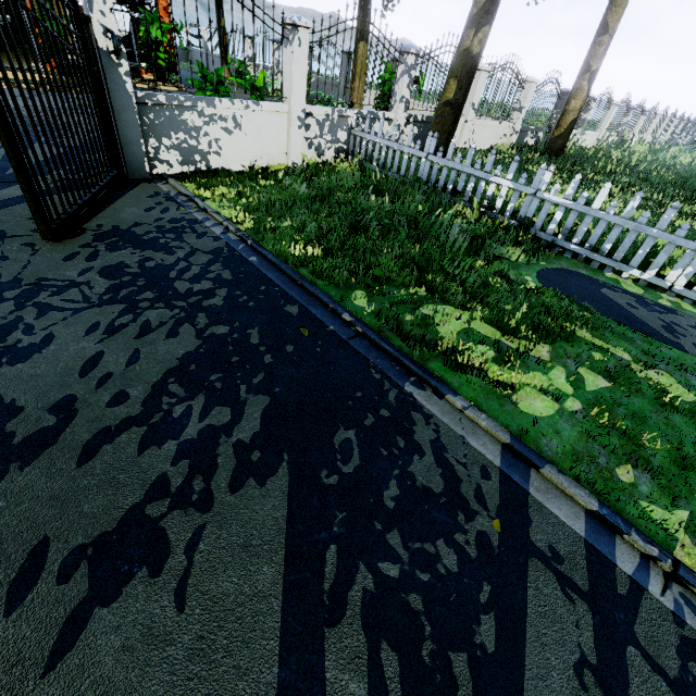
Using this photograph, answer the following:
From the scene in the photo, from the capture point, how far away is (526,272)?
17.1 feet

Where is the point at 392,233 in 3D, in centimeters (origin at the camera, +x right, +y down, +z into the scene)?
(67, -174, 528)

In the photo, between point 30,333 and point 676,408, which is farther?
point 676,408

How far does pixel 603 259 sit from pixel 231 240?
573cm

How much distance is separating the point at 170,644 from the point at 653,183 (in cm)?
1580

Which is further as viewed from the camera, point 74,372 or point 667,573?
point 74,372

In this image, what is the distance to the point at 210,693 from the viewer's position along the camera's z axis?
1429 millimetres

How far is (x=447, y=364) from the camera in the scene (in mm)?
3328

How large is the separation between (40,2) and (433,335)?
5597 millimetres

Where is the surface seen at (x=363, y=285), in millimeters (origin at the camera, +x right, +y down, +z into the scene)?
(192, -759, 4227)

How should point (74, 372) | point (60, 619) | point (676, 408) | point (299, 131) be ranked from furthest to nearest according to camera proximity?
point (299, 131), point (676, 408), point (74, 372), point (60, 619)

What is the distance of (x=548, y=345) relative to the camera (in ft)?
12.3

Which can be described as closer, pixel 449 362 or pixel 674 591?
pixel 674 591

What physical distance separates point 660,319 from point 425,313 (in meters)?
3.21

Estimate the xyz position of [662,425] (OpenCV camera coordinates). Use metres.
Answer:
(2.71, 0.67, 2.99)

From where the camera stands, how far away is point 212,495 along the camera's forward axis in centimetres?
205

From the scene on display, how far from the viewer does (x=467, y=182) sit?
7484 mm

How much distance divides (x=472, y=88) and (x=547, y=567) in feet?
42.0

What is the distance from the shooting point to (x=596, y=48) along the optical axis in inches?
397

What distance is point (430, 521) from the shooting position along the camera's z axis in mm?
2117

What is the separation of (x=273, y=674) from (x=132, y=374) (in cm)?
214

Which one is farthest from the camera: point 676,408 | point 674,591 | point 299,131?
point 299,131

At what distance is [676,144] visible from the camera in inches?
1240
